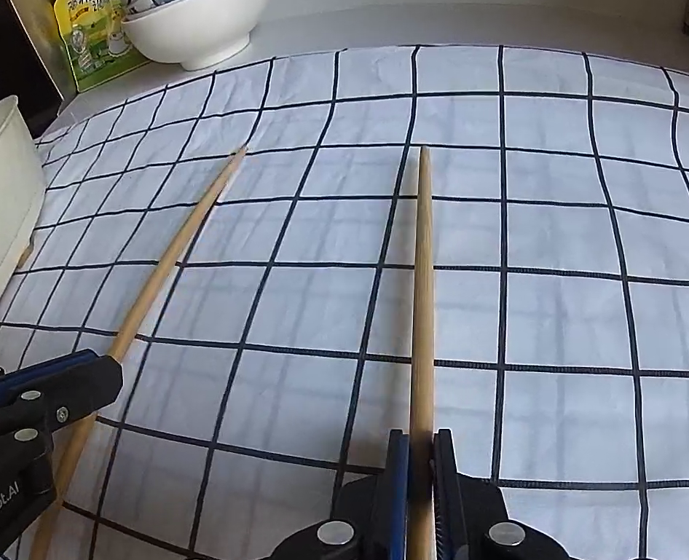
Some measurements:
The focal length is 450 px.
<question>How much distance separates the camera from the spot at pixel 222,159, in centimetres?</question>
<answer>The camera is 24.5 cm from the spot at pixel 222,159.</answer>
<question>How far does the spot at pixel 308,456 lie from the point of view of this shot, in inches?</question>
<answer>That's 5.2 in.</answer>
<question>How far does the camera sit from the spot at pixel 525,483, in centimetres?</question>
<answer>Depth: 11.2 cm.</answer>
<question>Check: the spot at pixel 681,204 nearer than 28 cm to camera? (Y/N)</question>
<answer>Y.</answer>
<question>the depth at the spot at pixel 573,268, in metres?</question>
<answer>The camera is 0.152 m from the spot at pixel 573,268.</answer>
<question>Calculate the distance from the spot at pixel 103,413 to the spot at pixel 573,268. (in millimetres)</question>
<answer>Straight line: 196 mm.</answer>
